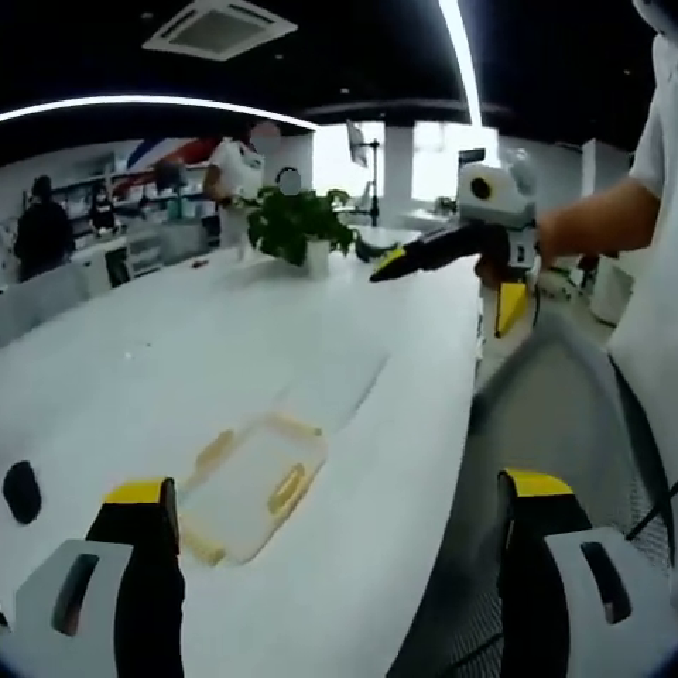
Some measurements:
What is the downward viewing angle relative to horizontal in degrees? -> 28
